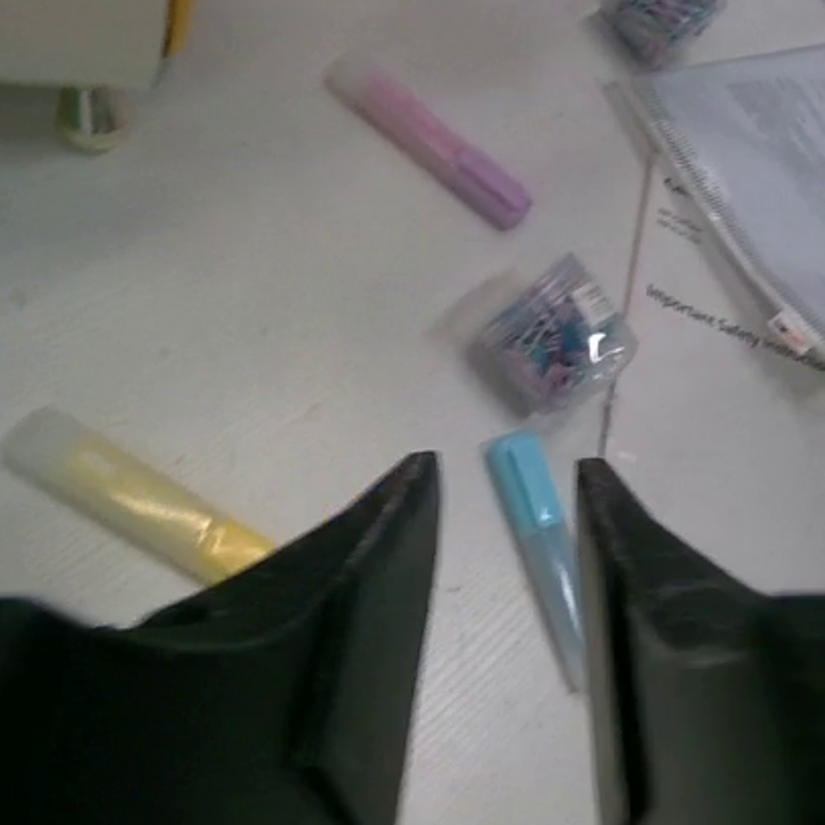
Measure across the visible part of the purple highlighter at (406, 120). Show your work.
True size ≈ 12.2 cm
Edge pixels: (335, 61), (522, 217)
Size in the image = √((522 - 335)² + (217 - 61)²) = 244 px
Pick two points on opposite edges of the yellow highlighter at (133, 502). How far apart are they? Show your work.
True size ≈ 2.5 cm
Edge pixels: (116, 531), (153, 470)
Size in the image = √((153 - 116)² + (531 - 470)²) = 71 px
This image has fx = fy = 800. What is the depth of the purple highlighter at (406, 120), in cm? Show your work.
Distance from the camera = focal length · true size / size in the image = 800 · 12.2 / 244 = 40.0 cm
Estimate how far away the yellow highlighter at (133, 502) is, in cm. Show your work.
Distance from the camera = focal length · true size / size in the image = 800 · 2.5 / 71 = 28.2 cm
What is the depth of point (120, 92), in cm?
34.1
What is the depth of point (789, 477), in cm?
43.6
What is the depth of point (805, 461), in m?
0.44
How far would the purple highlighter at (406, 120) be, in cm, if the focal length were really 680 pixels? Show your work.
Distance from the camera = focal length · true size / size in the image = 680 · 12.2 / 244 = 34.0 cm
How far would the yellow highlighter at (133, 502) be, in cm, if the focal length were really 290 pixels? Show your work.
Distance from the camera = focal length · true size / size in the image = 290 · 2.5 / 71 = 10.2 cm
